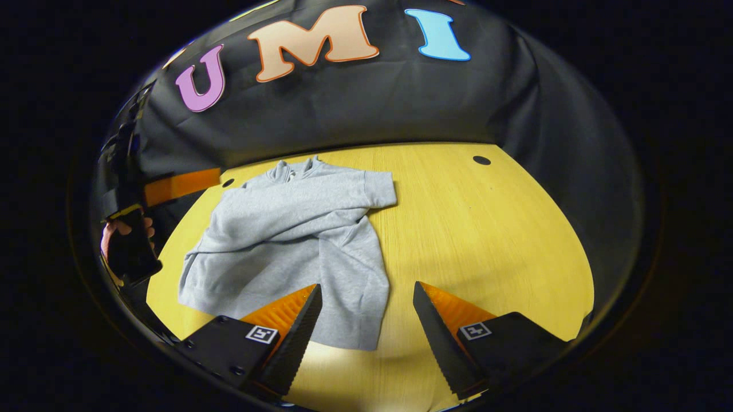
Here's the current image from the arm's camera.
**What's the camera's distance to the spot at (418, 147), in centimetres?**
about 52 centimetres

**Does the camera see the spot at (279, 236) from a shorter distance than the spot at (274, 280)? Return a boolean.**
false

**Tell me the distance between the camera and the spot at (311, 218). Give it in centimetres.**
about 29 centimetres

**How far away does the spot at (312, 292) sit from the point where this was shot, in centimetres?**
about 13 centimetres

**How far back from the lens is the spot at (383, 305), in centimetres?**
about 20 centimetres

